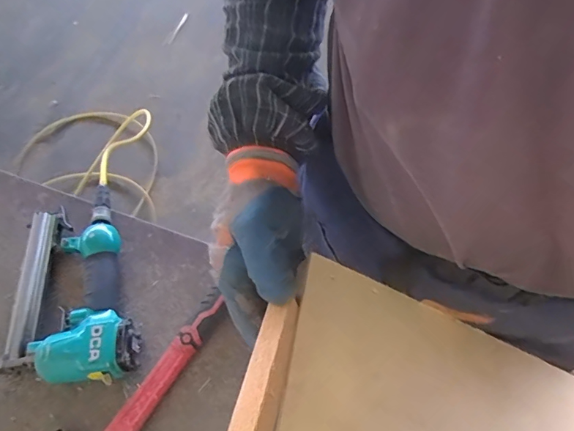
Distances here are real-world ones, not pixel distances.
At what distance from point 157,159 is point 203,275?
3.529 ft

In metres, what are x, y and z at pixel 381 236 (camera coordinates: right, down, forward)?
(0.083, 0.018, 0.391)

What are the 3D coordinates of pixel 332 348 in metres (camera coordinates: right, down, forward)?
(0.034, 0.102, 0.338)

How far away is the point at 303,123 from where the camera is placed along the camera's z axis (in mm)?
378

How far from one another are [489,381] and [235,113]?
326 mm

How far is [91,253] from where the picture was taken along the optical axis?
55.0 centimetres

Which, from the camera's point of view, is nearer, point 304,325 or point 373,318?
point 304,325

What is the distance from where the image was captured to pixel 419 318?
399mm

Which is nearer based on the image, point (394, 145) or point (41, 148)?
point (394, 145)

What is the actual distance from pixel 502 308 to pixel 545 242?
11.6 centimetres

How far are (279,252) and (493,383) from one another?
0.785 feet

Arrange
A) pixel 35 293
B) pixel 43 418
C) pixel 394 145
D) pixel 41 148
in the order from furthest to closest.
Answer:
pixel 41 148 > pixel 35 293 > pixel 43 418 > pixel 394 145

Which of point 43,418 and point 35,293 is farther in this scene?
point 35,293

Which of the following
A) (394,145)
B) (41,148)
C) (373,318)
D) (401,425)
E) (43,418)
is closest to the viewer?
(394,145)

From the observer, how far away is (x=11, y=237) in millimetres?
598

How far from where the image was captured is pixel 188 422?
1.588 feet

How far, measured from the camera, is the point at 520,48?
20.6 cm

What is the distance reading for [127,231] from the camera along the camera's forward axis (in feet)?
1.969

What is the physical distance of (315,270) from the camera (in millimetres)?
370

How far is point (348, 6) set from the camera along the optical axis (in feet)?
0.873

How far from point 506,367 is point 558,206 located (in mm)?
234

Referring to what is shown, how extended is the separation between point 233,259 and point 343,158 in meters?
0.127

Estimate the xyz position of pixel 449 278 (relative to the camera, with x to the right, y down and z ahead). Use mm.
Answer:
(133, 52, 368)
